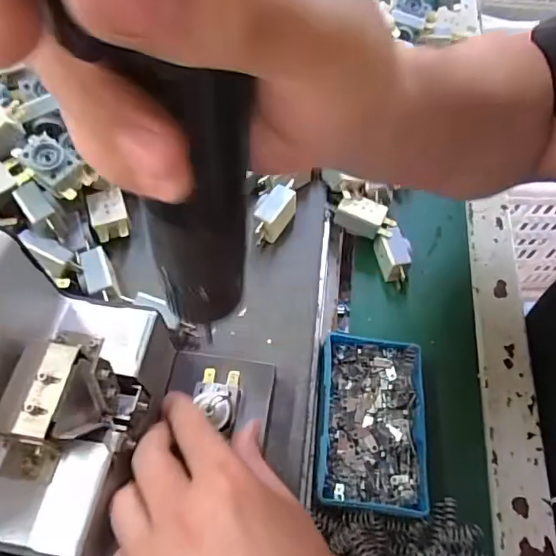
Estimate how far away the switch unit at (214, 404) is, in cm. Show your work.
Edge pixels: (215, 369), (216, 429)
True span ~ 3.6 cm
Apparent span = sqrt((216 - 215)**2 + (429 - 369)**2) = 60 px
Focal length ~ 490 px
Distance = focal length * true span / apparent span = 490 * 3.6 / 60 = 29.4 cm
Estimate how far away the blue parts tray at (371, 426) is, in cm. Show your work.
Edge pixels: (379, 339), (371, 510)
True span ~ 11.9 cm
Apparent span = sqrt((379 - 371)**2 + (510 - 339)**2) = 171 px
Distance = focal length * true span / apparent span = 490 * 11.9 / 171 = 34.1 cm
